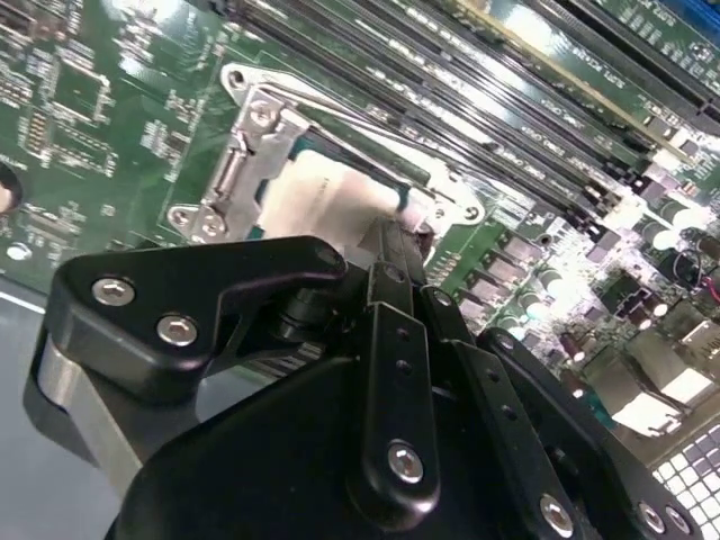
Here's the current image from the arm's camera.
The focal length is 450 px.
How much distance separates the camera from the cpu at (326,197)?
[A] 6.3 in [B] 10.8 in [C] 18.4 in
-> [A]
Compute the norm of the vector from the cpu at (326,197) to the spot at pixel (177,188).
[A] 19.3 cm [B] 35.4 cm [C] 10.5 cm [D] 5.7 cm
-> [D]
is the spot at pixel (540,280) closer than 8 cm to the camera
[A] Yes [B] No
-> [B]
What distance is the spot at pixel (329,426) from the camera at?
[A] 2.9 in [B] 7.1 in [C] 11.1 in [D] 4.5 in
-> [A]
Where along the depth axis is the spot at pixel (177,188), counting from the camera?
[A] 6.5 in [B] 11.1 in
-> [A]
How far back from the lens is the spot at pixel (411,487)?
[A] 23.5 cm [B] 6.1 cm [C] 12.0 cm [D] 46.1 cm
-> [B]
